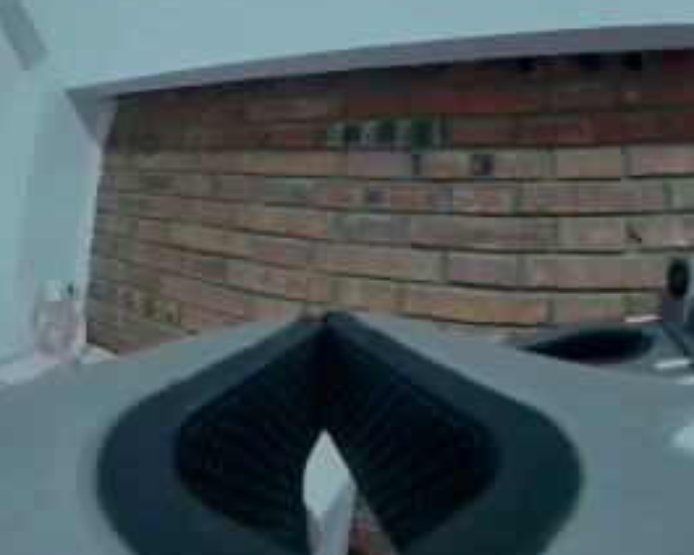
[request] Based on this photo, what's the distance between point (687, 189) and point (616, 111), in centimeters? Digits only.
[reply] 17.6
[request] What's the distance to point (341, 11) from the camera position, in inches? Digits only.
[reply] 21.3
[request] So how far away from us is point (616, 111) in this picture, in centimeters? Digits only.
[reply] 55.2
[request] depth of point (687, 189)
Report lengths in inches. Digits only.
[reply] 21.1
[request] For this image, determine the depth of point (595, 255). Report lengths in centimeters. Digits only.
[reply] 60.0
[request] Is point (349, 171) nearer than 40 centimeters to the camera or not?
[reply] no
